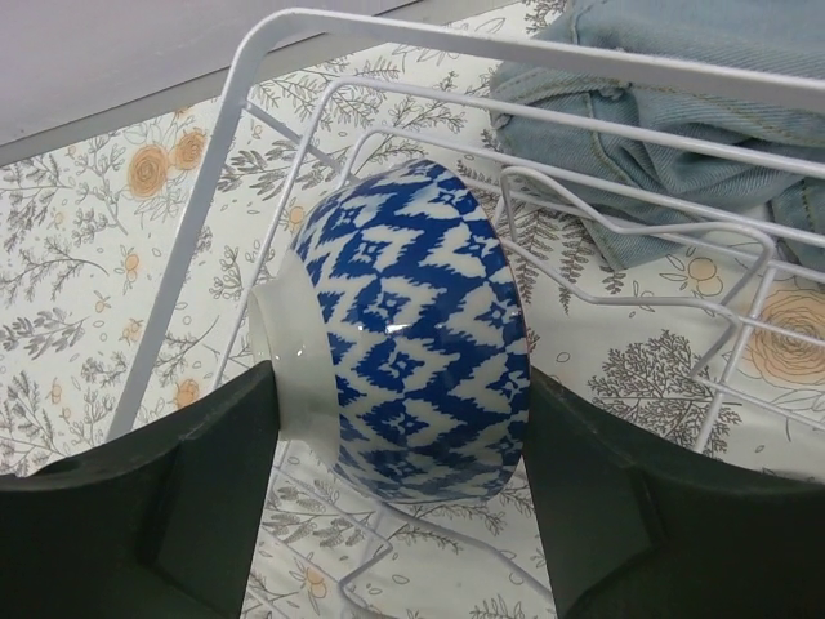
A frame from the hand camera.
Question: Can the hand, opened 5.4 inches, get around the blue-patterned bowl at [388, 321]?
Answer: Yes.

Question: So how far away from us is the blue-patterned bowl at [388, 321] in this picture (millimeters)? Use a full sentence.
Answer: The camera sees the blue-patterned bowl at [388, 321] at a depth of 119 millimeters.

